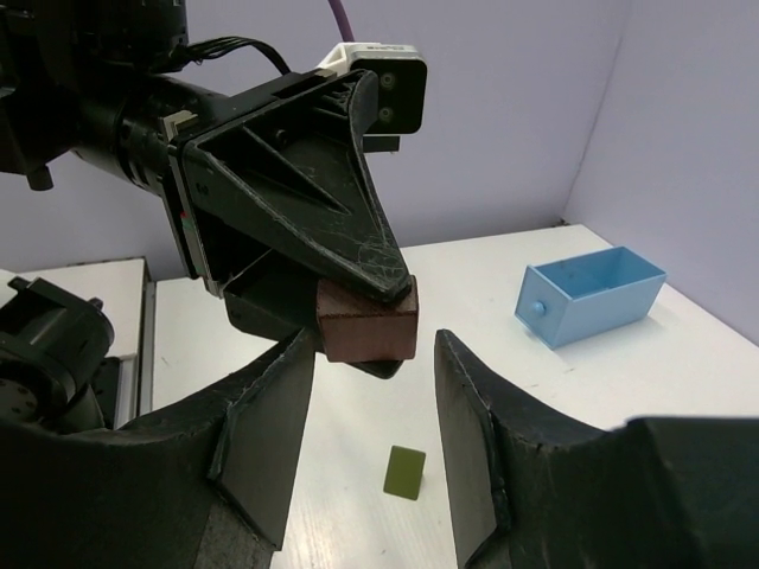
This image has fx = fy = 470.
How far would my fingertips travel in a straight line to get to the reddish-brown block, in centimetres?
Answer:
0.9 cm
